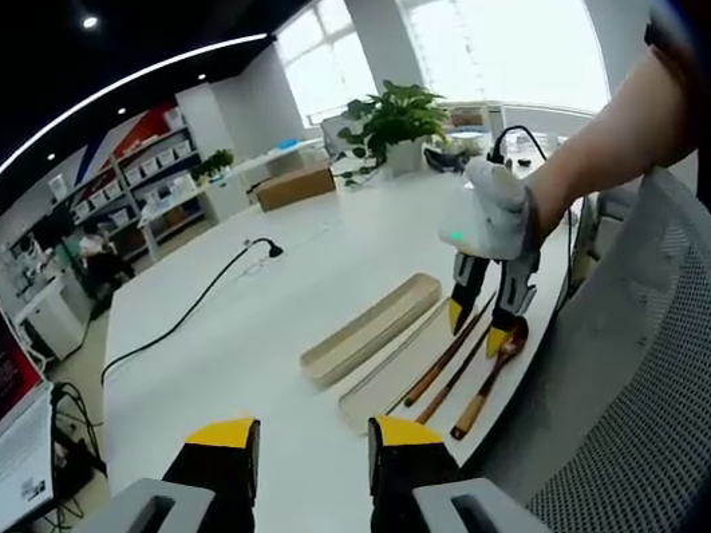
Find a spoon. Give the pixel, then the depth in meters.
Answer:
(494, 371), 0.287 meters

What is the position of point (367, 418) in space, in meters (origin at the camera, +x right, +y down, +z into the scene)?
(0.016, 0.168, 0.283)

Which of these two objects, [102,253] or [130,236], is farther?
[130,236]

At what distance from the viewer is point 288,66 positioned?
3.800 meters

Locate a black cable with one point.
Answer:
[194,303]

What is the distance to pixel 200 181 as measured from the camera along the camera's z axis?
9.912 feet

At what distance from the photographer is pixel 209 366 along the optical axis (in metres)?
0.407

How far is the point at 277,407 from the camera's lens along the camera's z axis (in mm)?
318

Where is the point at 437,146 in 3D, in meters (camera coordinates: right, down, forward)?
(0.346, -0.499, 1.073)

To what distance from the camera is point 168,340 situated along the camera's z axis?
0.493m

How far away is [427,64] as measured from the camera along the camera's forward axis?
2392mm

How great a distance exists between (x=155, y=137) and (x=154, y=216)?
9.612 feet

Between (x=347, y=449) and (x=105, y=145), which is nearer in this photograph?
(x=347, y=449)

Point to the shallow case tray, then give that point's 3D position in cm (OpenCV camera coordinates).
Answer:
(378,383), at (2.9, 14.0, 32.1)

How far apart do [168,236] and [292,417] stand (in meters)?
5.107

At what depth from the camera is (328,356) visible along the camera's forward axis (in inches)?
14.50

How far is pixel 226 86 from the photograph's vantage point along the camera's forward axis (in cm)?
455.1

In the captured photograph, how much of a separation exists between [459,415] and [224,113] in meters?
6.099

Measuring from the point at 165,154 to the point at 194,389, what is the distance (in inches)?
218.65

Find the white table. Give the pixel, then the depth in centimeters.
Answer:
(241, 355), 41.5 centimeters

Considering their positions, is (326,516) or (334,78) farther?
(334,78)

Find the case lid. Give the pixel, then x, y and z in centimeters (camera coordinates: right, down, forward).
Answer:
(370,330), at (2.1, 9.0, 39.6)
